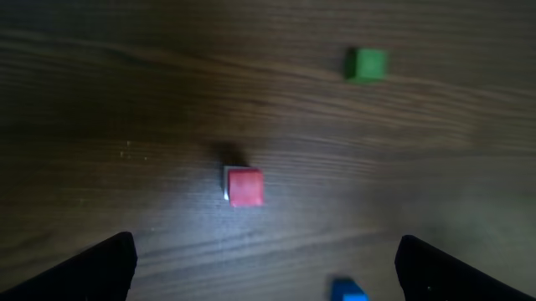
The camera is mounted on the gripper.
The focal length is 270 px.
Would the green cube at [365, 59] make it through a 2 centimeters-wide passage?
No
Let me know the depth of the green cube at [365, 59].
Somewhere near 0.240 meters.
